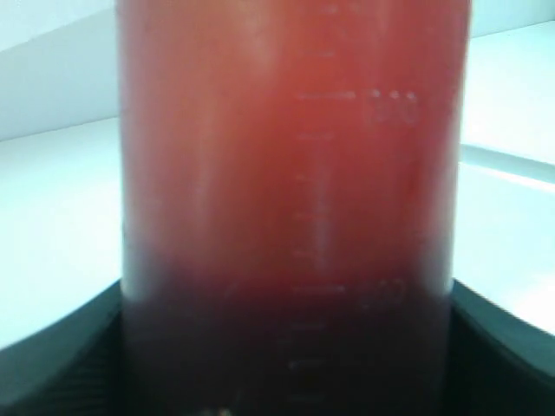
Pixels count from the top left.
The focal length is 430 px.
Q1. Could you estimate how far the spot at pixel x=45, y=313 is from the camera?
A: 33.2 inches B: 15.7 inches C: 7.4 inches
A1. C

Q2. Depth reading at the spot at pixel x=88, y=350?
A: 1.8 inches B: 3.0 inches C: 1.1 inches
A2. B

Q3. distance from camera to the spot at pixel x=191, y=301?
A: 2.9 inches B: 4.0 inches C: 7.9 inches D: 5.7 inches
A3. A

